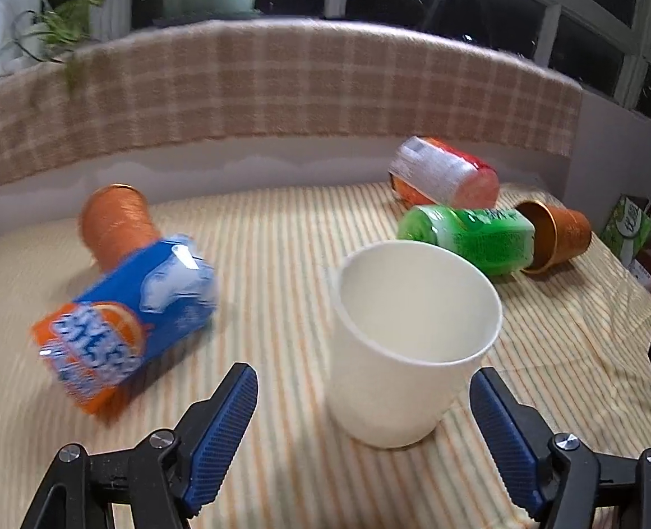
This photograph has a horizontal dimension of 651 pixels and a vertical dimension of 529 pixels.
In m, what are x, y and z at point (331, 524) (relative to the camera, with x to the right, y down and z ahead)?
(-0.001, 0.130, 0.138)

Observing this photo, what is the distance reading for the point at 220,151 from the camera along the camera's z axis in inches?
14.39

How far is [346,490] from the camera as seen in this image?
6.02 inches

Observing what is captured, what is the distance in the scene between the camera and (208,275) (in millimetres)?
207

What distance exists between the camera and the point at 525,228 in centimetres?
26.6

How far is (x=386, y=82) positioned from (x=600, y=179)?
0.52 meters

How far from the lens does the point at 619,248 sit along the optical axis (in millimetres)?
586

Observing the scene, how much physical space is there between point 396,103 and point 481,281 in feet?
0.97

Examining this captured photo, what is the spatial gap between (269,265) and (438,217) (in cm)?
14.1

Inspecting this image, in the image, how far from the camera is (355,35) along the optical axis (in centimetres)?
31.0

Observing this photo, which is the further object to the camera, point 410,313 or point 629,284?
point 629,284

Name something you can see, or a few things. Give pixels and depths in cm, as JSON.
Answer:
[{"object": "carton", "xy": [129, 313], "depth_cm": 17.1}, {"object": "cup", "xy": [404, 341], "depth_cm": 18.9}, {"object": "bottle", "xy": [469, 238], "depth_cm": 24.5}]

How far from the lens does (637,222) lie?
0.53 meters

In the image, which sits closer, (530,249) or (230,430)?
(230,430)

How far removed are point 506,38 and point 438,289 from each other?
4.530ft

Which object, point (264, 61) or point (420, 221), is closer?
point (420, 221)

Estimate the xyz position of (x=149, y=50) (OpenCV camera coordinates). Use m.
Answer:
(-0.184, -0.218, 0.270)

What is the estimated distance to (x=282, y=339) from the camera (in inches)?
9.06
